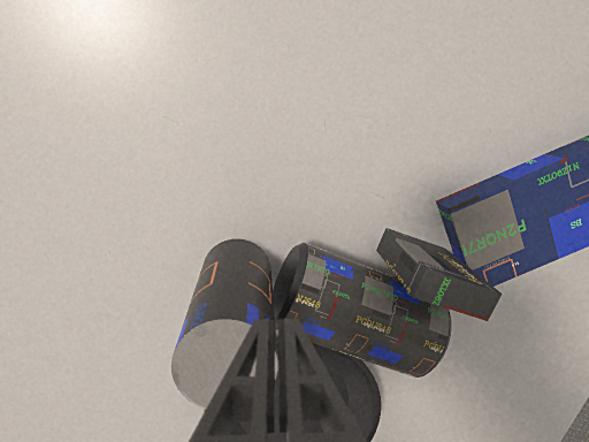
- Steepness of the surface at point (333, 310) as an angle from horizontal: 12°
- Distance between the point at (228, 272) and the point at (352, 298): 9 cm
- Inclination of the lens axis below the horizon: 73°
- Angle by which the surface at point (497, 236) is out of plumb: 90°
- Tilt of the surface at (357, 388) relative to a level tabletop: 29°
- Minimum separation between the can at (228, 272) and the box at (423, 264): 9 cm
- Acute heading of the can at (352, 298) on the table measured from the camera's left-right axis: 23°
